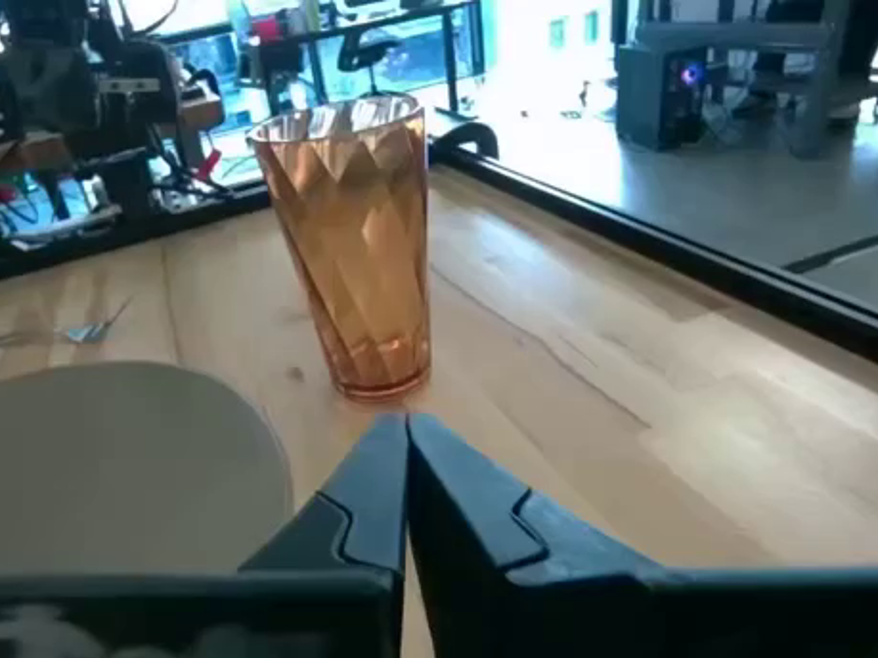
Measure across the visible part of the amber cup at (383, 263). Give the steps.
Physical size ≈ 16.6 cm
Opposite edges: (329, 106), (424, 379)
Size in pixels = √((424 - 329)² + (379 - 106)²) = 289 px
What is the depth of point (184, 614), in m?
0.034
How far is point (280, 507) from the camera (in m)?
0.304
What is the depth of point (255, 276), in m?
0.562
